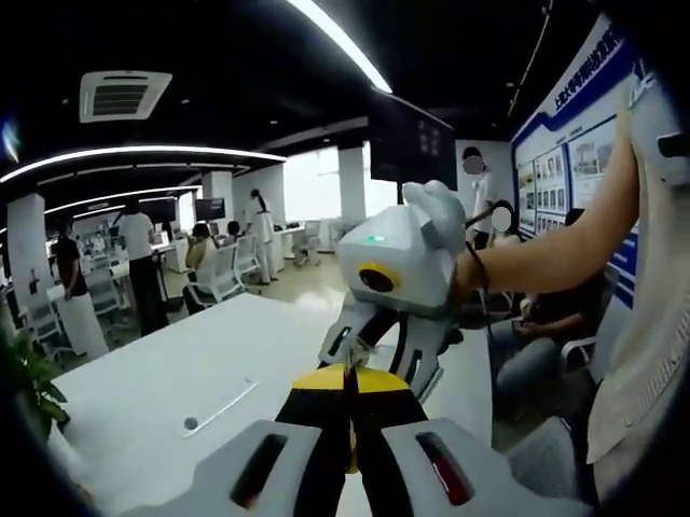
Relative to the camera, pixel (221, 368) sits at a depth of two feet.
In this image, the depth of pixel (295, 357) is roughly two feet.
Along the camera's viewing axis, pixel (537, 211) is eight feet out.
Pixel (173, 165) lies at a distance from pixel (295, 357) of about twenty feet.
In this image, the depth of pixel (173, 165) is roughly thirteen feet.
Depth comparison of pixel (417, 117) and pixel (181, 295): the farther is pixel (181, 295).
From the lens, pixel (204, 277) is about seven feet away.
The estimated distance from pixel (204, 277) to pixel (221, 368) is six feet.
